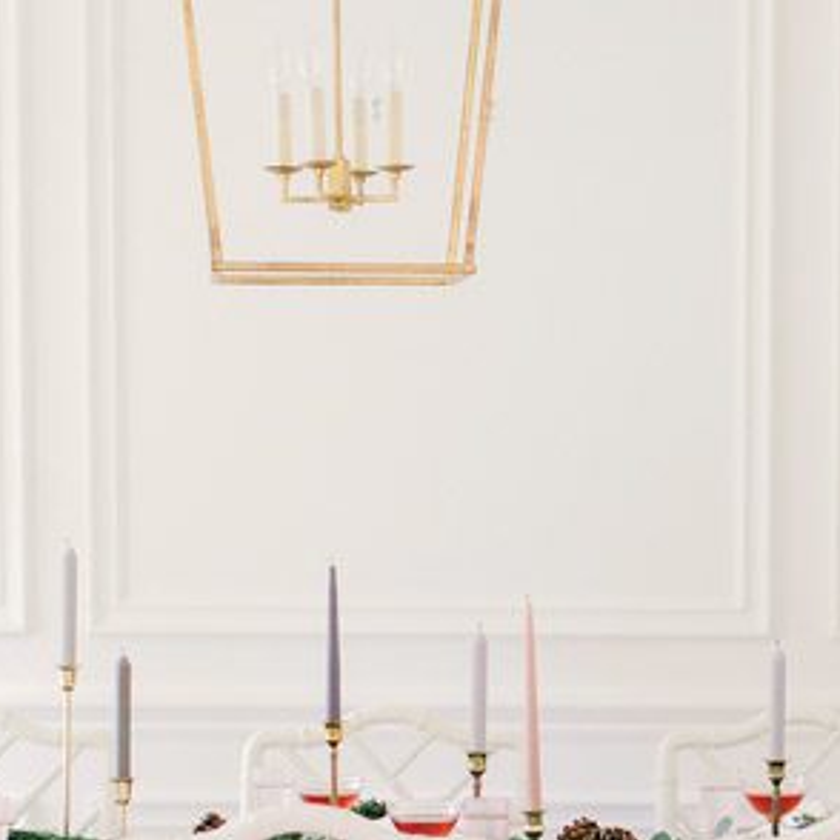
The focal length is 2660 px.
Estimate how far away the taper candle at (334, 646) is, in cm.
324.4
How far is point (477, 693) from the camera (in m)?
3.410
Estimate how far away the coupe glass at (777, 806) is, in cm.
346.5
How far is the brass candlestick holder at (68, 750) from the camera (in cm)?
365.7
